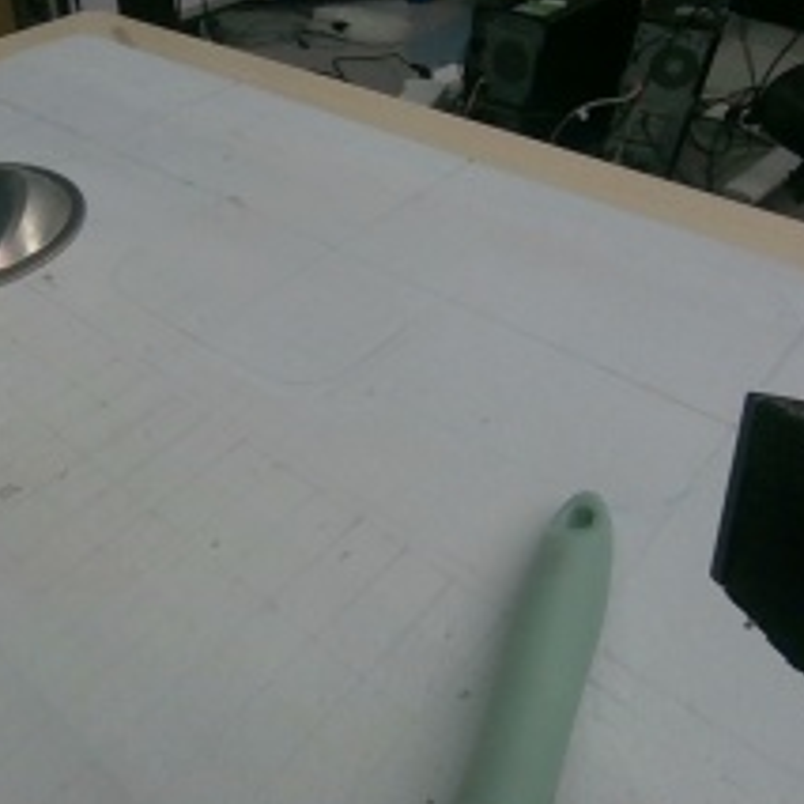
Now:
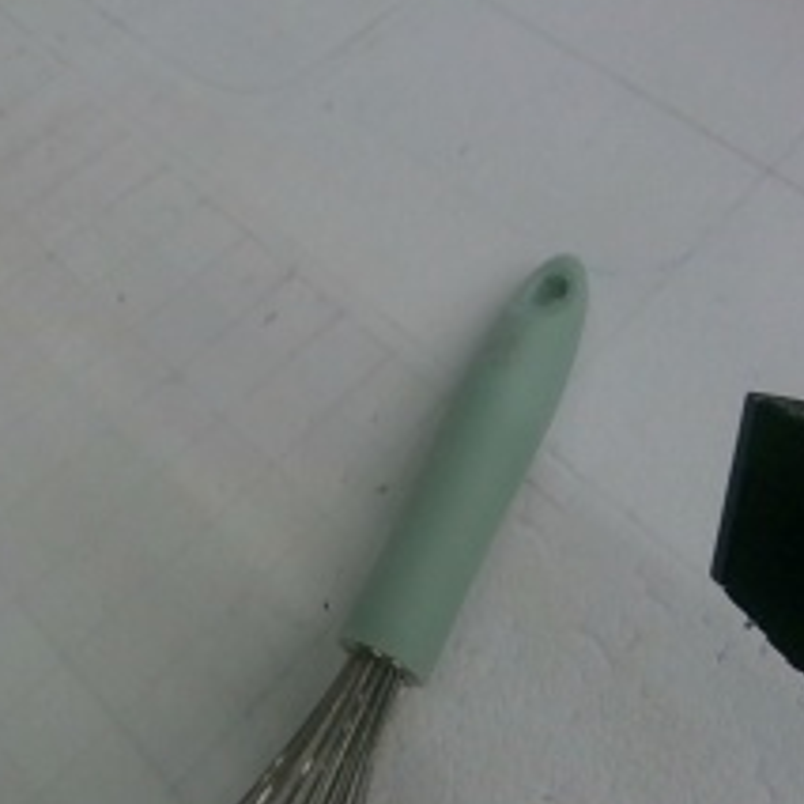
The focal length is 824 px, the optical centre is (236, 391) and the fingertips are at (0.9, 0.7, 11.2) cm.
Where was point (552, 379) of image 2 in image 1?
[598, 587]
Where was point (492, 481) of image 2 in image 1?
[564, 670]
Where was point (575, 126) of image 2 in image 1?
[571, 399]
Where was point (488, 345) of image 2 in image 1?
[537, 564]
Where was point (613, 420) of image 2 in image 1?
[655, 627]
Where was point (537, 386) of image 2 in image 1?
[587, 592]
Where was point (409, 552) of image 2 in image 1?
[504, 732]
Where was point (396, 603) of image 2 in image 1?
[502, 776]
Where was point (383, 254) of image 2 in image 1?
[433, 501]
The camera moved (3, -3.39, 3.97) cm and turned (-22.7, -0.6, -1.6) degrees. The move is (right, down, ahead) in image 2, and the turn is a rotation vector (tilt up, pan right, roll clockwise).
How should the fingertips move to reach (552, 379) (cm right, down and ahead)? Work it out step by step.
Same point in image 1: (598, 587)
Lens distortion: small
Without the rotation = (598, 587) rotated by (22.7, 0.6, 1.6) degrees = (601, 266)
Disparity in y = 266 − 379 = -113 px
Pixels from centre = 266 − 391 = -125 px
Depth = (focal length × move down − pixels from centre × move ahead) / disparity = (824 × (-3.39) − (-125) × 3.97) / (-113) = (-2793.36 − (-496.25)) / (-113) = -2297.11 / (-113) = 20.3 cm
Right of the camera = (x − centre x) × depth / focal length = (552 − 236) × 20.3 / 824 = 7.8 cm
Down from the camera = (y − centre y) × depth / focal length = (379 − 391) × 20.3 / 824 = -0.3 cm
From the fingertips = (right, down, depth) − fingertips = (7.8, -0.3, 20.3) − (0.9, 0.7, 11.2) = (6.9, -1.0, 9.1) cm
If I closed now, would that point be between the fingertips? no
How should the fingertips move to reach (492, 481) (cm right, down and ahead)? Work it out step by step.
Same point in image 1: (564, 670)
Lens distortion: small
Without the rotation = (564, 670) rotated by (22.7, 0.6, 1.6) degrees = (553, 343)
Disparity in y = 343 − 481 = -138 px
Pixels from centre = 343 − 391 = -48 px
Depth = (focal length × move down − pixels from centre × move ahead) / disparity = (824 × (-3.39) − (-48) × 3.97) / (-138) = (-2793.36 − (-190.56)) / (-138) = -2602.8 / (-138) = 18.9 cm
Right of the camera = (x − centre x) × depth / focal length = (492 − 236) × 18.9 / 824 = 5.9 cm
Down from the camera = (y − centre y) × depth / focal length = (481 − 391) × 18.9 / 824 = 2.1 cm
From the fingertips = (right, down, depth) − fingertips = (5.9, 2.1, 18.9) − (0.9, 0.7, 11.2) = (5.0, 1.4, 7.7) cm
If I closed now, would that point be between the fingertips? no
